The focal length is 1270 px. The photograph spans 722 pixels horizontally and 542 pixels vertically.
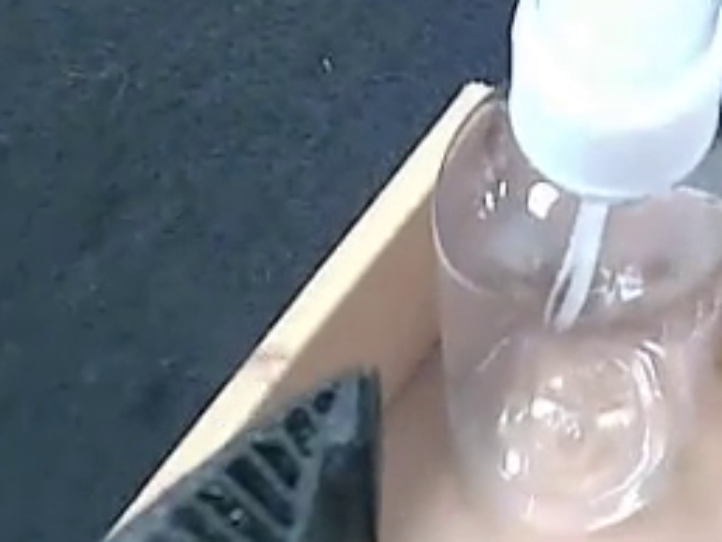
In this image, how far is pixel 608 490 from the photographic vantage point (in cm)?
20.7

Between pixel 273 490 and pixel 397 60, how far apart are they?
0.17m

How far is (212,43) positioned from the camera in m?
0.27

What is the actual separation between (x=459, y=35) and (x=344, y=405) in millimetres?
161

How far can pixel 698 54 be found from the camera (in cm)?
12.2

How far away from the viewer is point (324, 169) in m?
0.26

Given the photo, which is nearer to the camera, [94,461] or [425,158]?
[425,158]

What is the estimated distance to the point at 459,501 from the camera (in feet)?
0.74

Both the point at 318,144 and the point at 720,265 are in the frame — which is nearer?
the point at 720,265

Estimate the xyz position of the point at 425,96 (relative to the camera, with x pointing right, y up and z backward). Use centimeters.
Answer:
(1.3, 3.6, -26.0)

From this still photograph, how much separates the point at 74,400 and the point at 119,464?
16 millimetres

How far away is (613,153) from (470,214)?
0.101ft

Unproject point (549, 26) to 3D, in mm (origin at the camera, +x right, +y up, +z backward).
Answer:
(18, 24, -123)

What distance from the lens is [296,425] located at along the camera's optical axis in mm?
117

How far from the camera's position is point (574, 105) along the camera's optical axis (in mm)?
130

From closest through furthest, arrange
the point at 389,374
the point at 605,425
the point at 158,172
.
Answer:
the point at 605,425 → the point at 389,374 → the point at 158,172

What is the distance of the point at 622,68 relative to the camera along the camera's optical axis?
0.396ft
